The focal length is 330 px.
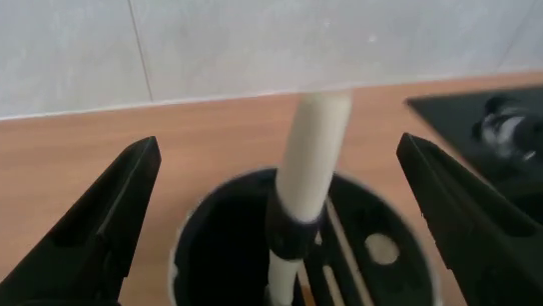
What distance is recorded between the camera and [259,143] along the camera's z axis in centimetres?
55.5

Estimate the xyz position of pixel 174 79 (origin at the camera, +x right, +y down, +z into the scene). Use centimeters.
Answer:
(-19.8, -14.9, 64.9)

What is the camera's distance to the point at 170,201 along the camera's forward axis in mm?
438

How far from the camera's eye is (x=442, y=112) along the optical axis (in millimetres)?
689

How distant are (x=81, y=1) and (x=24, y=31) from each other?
0.11 meters

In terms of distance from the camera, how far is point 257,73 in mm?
686

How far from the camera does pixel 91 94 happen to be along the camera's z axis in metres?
0.62

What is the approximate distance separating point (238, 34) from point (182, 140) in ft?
0.78

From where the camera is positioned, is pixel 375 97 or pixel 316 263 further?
pixel 375 97

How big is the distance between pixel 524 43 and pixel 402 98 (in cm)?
40.3

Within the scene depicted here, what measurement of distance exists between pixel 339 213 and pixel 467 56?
80.7 centimetres

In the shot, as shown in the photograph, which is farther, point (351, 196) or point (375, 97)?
point (375, 97)

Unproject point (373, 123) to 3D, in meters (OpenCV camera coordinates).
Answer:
(0.197, -0.057, 0.638)

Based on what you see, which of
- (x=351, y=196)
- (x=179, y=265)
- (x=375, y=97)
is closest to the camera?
(x=179, y=265)

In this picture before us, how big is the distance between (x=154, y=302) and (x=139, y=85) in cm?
44.5

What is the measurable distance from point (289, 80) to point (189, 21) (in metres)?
0.25

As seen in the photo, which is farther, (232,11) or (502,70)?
(502,70)

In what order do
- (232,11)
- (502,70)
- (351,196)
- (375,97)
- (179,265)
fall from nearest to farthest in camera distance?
(179,265), (351,196), (232,11), (375,97), (502,70)

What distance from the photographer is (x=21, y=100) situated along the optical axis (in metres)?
0.59

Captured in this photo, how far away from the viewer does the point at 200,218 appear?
184mm

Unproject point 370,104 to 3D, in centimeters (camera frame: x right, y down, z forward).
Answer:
(20.8, -10.2, 69.4)

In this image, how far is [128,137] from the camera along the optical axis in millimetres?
530

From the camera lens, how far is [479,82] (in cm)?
83.2
